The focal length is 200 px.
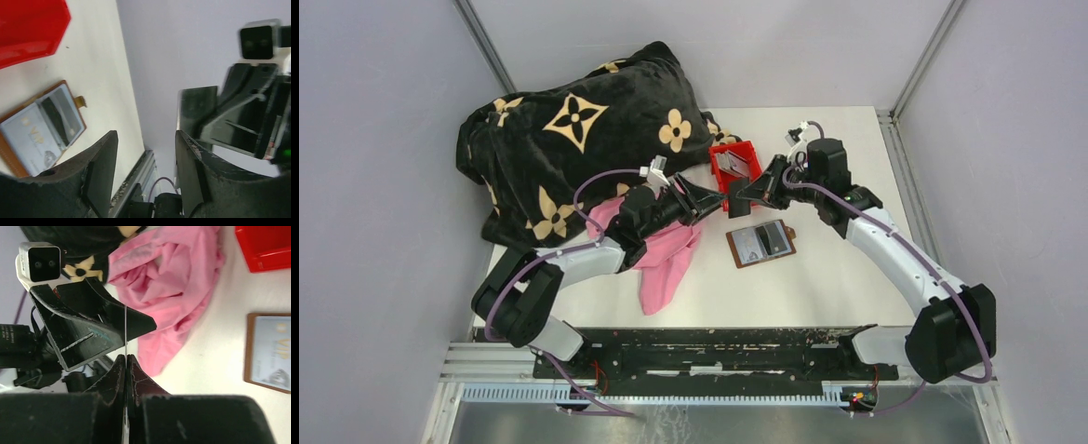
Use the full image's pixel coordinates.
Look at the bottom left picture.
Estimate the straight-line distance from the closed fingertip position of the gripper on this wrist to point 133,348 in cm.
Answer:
37.4

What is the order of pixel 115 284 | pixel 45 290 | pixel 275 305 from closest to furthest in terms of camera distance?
1. pixel 45 290
2. pixel 275 305
3. pixel 115 284

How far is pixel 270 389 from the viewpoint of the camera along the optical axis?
0.288m

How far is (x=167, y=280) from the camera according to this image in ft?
1.115

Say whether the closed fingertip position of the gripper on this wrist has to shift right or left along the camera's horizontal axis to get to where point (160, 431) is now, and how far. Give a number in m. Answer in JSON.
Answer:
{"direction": "right", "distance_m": 0.017}

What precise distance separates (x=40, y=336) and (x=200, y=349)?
27.0cm

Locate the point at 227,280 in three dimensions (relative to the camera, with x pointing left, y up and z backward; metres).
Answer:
(-0.128, 0.087, -0.321)

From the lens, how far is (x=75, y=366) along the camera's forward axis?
0.203 m

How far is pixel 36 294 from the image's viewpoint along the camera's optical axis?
0.649 feet

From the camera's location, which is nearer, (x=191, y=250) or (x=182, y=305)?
(x=191, y=250)

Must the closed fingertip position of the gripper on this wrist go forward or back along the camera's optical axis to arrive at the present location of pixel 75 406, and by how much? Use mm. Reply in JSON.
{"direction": "back", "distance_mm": 117}

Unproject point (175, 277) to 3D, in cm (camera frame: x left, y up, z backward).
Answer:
(-5.0, 9.8, -33.9)

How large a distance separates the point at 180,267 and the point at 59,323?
219mm

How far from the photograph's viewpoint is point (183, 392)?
406mm

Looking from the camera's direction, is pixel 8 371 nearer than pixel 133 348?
Yes

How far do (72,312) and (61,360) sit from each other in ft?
0.177

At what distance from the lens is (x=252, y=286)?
0.295m

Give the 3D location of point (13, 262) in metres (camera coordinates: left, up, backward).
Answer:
(0.425, 0.234, -0.594)

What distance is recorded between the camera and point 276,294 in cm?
27.3

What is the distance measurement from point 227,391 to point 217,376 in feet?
0.091

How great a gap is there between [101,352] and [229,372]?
0.234 meters

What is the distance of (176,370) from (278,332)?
0.654 ft

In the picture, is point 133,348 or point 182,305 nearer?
point 182,305

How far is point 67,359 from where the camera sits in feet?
0.668

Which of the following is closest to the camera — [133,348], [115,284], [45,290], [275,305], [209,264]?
[45,290]

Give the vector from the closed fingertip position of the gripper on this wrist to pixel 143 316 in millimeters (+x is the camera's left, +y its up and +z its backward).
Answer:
(-12, 36, -59)

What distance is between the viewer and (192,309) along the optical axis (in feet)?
1.074
